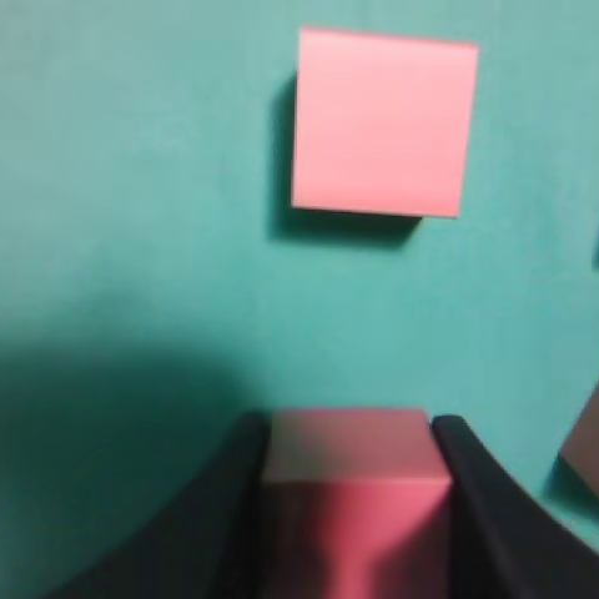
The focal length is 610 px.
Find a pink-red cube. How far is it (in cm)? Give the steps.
Location: (356, 479)
Edge pixels: (263, 504), (447, 504)
Size in pixels = 447 - 263 = 184 px
Physical size ~ 2.8 cm
Distance from the camera = focal length * physical size / size in pixels = 610 * 2.8 / 184 = 9.3 cm
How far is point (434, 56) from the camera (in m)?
0.112
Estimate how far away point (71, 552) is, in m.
0.161
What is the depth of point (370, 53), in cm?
11.2
